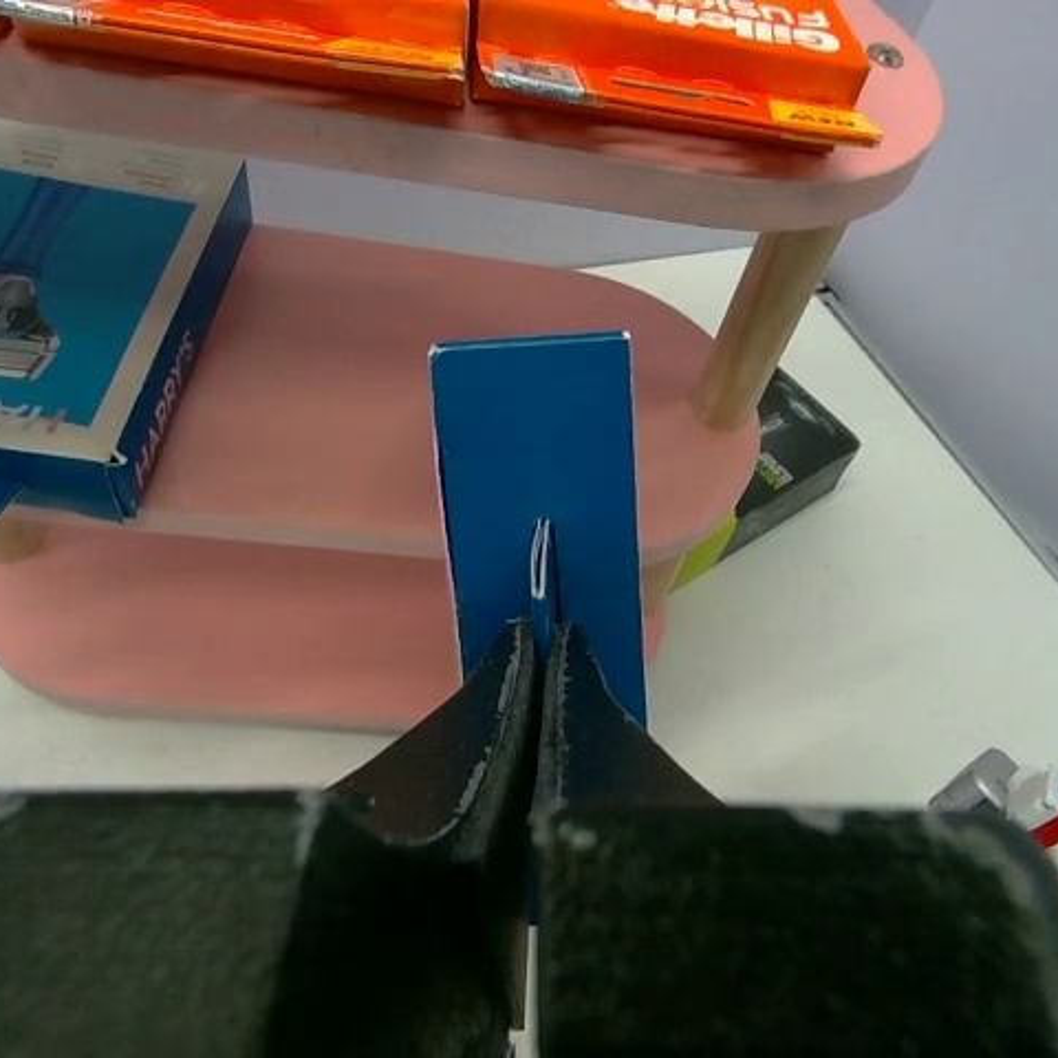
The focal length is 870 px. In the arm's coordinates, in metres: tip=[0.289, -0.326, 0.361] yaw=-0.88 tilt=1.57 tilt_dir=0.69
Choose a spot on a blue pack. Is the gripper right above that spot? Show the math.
Blue pack: pixel (538, 497)
Spot straight below the gripper: (417, 1012)
Offset right in the image ≈ -0.005 m, after correcting for the viewing angle (in raw pixels, the point is right of the landing spot)
Offset up in the image ≈ 0.025 m
Image right, in the arm's axes = (cos(yaw), sin(yaw)) = (cos(-0.88), sin(-0.88)) = (0.637, -0.771)
Image up, in the arm's axes = (-sin(yaw), cos(yaw)) = (0.771, 0.637)
Move = offset right * image right + offset up * image up = -0.005 * (0.637, -0.771) + 0.025 * (0.771, 0.637) = (0.016, 0.020) m
Goal = tip + move = (0.289, -0.326) + (0.016, 0.020) = (0.305, -0.306) m
Distance to move = sqrt(0.016^2 + 0.020^2) = 0.026 m
Lined up (within 0.02 m)? 0.026 >= 0.02, so no
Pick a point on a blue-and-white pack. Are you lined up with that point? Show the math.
Blue-and-white pack: pixel (47, 309)
Spot straight below the gripper: (417, 1012)
Offset right in the image ≈ -0.180 m
Offset up in the image ≈ 0.185 m
Image right, in the arm's axes = (cos(yaw), sin(yaw)) = (cos(-0.88), sin(-0.88)) = (0.637, -0.771)
Image up, in the arm's axes = (-sin(yaw), cos(yaw)) = (0.771, 0.637)
Move = offset right * image right + offset up * image up = -0.180 * (0.637, -0.771) + 0.185 * (0.771, 0.637) = (0.028, 0.257) m
Goal = tip + move = (0.289, -0.326) + (0.028, 0.257) = (0.317, -0.069) m
Distance to move = sqrt(0.028^2 + 0.257^2) = 0.259 m
Lined up (within 0.02 m)? 0.259 >= 0.02, so no
